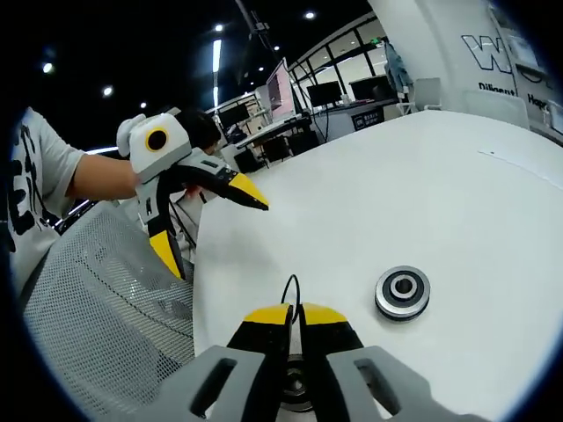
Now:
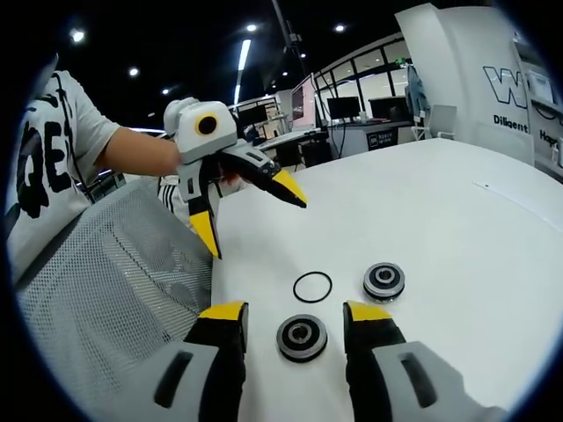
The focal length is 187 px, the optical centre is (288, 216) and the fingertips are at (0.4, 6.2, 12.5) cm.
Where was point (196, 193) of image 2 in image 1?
[154, 213]
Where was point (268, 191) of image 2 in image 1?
[228, 197]
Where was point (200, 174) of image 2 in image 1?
[157, 192]
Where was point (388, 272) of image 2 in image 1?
[407, 281]
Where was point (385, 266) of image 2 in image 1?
[403, 272]
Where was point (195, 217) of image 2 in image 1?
[155, 238]
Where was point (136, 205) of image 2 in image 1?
[106, 229]
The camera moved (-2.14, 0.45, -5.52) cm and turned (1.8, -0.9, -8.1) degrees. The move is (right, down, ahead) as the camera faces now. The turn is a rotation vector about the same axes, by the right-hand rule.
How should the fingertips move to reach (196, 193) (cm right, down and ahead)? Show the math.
Same point in image 1: (154, 213)
Lens distortion: too large to triangulate
Depth by eye ≈ 17.8 cm
Right of the camera ≈ -9.7 cm
Down from the camera ≈ -2.4 cm
From the fingertips = (right, down, depth) - fingertips = (-9.7, -2.4, 17.8) - (0.4, 6.2, 12.5) = (-10.1, -8.6, 5.3) cm
Would the fingertips close on that exact spot? no
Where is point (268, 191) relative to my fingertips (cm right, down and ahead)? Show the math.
Same point in image 1: (228, 197)
Lens distortion: small
With the camera's turn undone = (228, 197) rotated by (-1.8, 0.9, 8.1) degrees = (234, 195)
Disparity in x = 234 - 268 = -34 px
Pixels from centre = 234 - 288 = -54 px
Depth = (focal length * move right - pixels from centre * move ahead) / disparity = (187 * (-2.14) - (-54) * (-5.52)) / (-34) = (-400.18 - 298.08) / (-34) = -698.26 / (-34) = 20.5 cm
Right of the camera = (x - centre x) * depth / focal length = (268 - 288) * 20.5 / 187 = -2.2 cm
Down from the camera = (y - centre y) * depth / focal length = (191 - 216) * 20.5 / 187 = -2.7 cm
From the fingertips = (right, down, depth) - fingertips = (-2.2, -2.7, 20.5) - (0.4, 6.2, 12.5) = (-2.6, -8.9, 8.0) cm
Would the fingertips close on that exact spot? no
